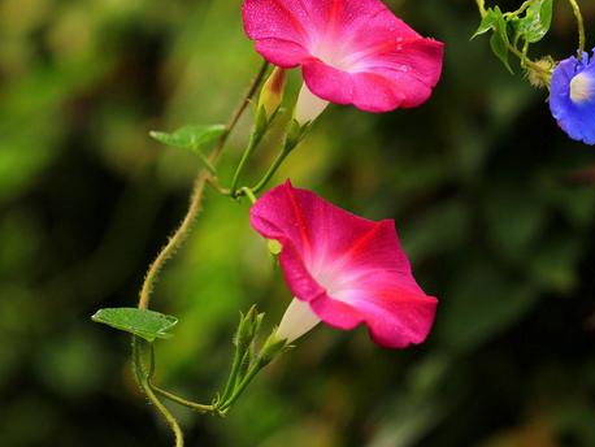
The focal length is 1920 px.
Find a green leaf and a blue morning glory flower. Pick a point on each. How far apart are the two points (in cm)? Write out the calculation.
Green leaf: pixel (137, 321), depth ≈ 61.3 cm
Blue morning glory flower: pixel (593, 94), depth ≈ 56.7 cm
Offset in the image plane ≈ 15.7 cm
Depth offset = 61.3 - 56.7 = 4.6 cm
Total distance = √(offset in the image plane² + depth offset²) = √(15.7² + 4.6²) = 16.4 cm
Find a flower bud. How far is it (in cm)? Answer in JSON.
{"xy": [273, 91], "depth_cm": 63.6}
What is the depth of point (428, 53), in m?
0.60
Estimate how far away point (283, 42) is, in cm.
59.5
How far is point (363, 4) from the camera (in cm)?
62.3
